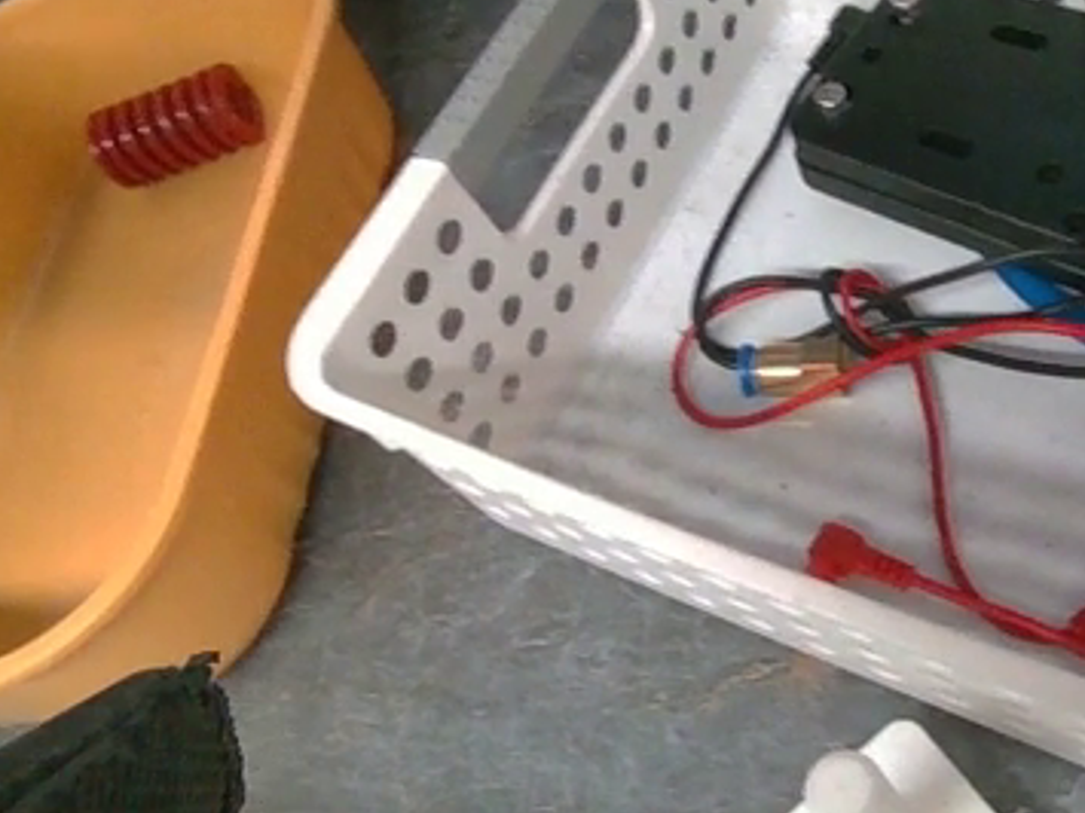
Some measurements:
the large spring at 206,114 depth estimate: 40 cm
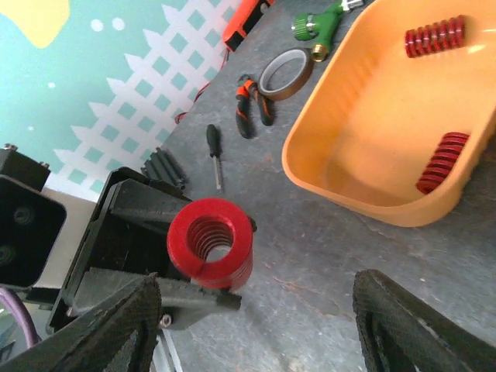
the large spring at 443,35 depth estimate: 29 cm
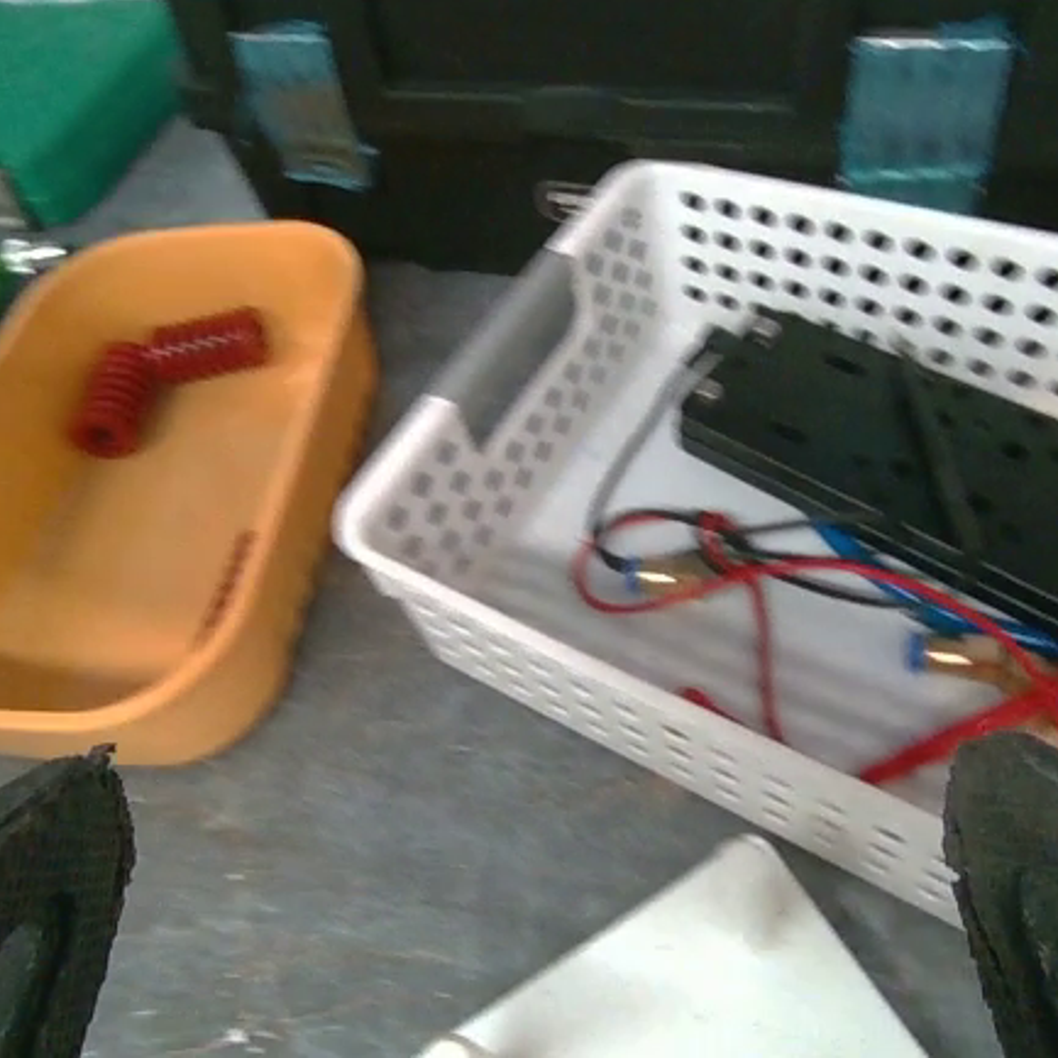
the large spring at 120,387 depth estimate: 43 cm
